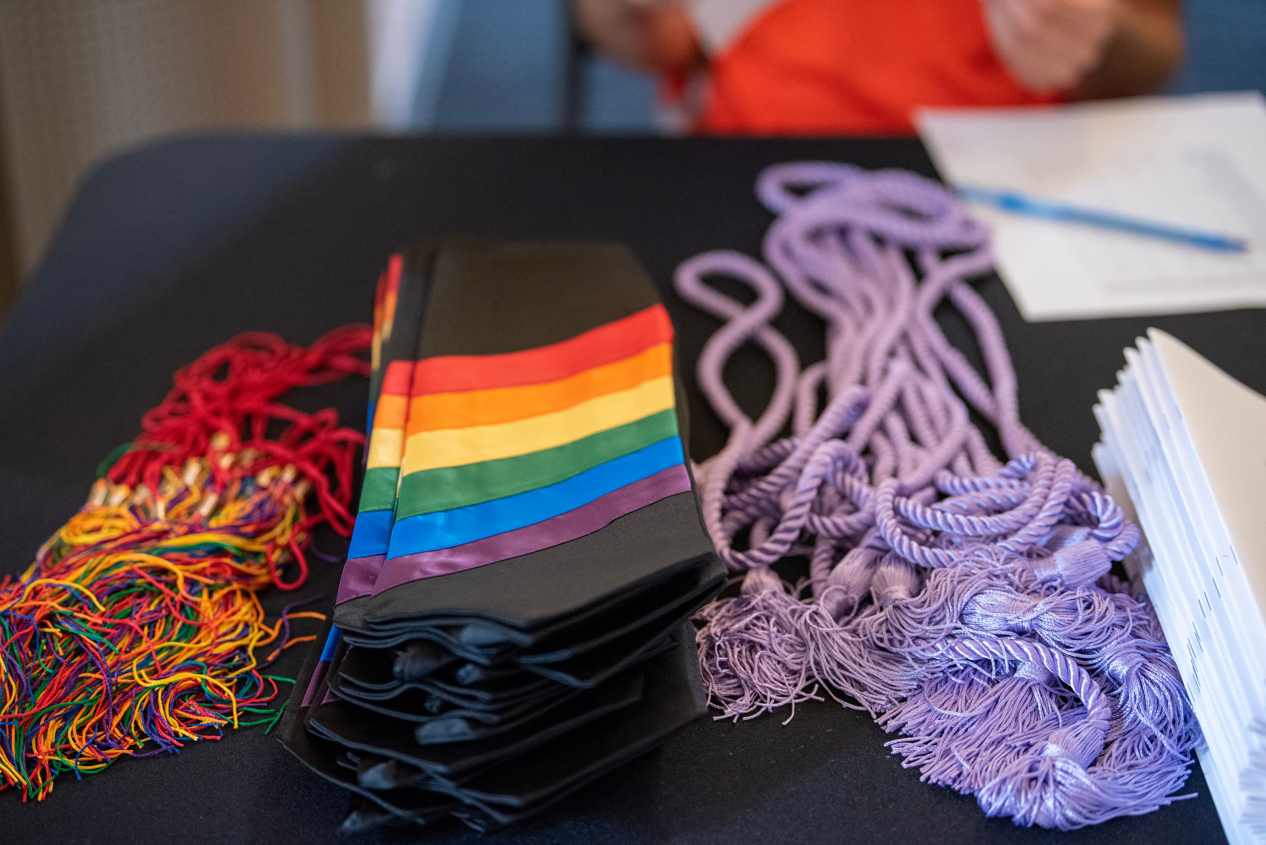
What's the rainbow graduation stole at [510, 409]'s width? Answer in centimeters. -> 13.8 centimeters
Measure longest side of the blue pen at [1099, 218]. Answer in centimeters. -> 13.7 centimeters
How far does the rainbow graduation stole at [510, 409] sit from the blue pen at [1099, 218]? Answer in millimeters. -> 314 millimeters
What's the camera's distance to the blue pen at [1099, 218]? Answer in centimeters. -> 70.2 centimeters
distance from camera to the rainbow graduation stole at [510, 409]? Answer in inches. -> 21.7 inches
